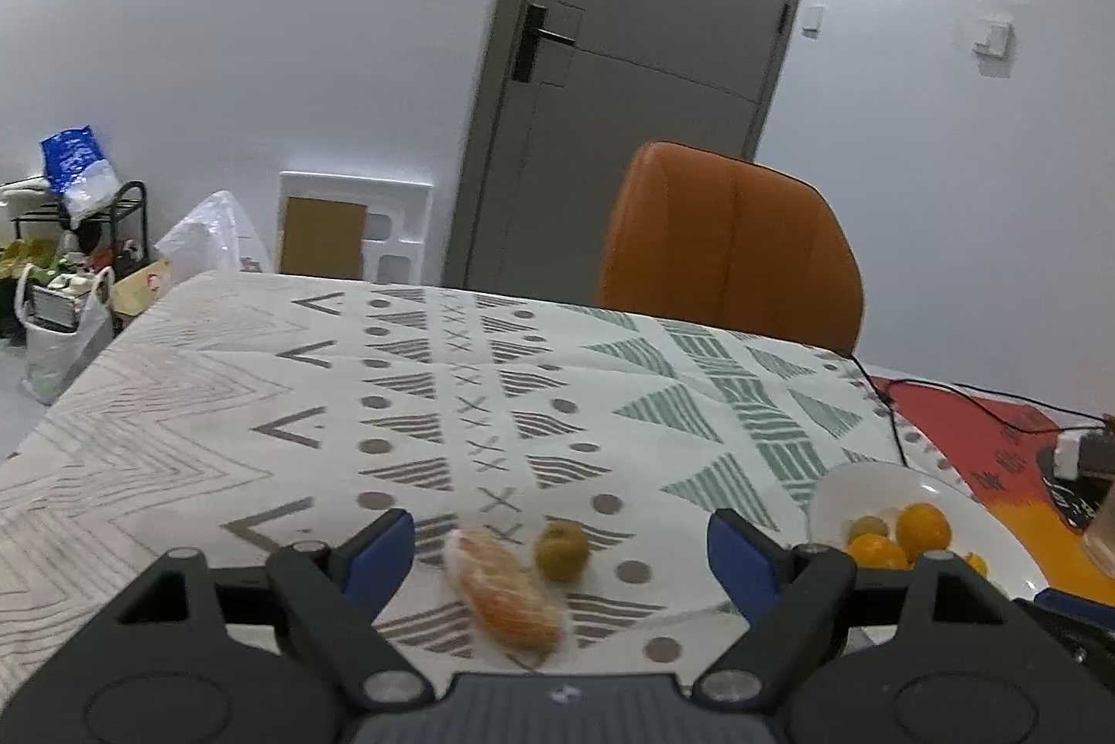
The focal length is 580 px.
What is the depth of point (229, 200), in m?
1.355
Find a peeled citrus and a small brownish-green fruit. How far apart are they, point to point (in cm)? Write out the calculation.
Peeled citrus: at (924, 529), depth ≈ 30.6 cm
Small brownish-green fruit: at (562, 550), depth ≈ 26.1 cm
Offset across the image ≈ 23.0 cm
Depth offset = 30.6 − 26.1 = 4.5 cm
Distance = √(offset across the image² + depth offset²) = √(23.0² + 4.5²) = 23.4 cm
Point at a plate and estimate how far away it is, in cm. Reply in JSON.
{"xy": [850, 491], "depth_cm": 33.1}
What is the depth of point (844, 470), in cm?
33.8
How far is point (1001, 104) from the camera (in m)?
0.797
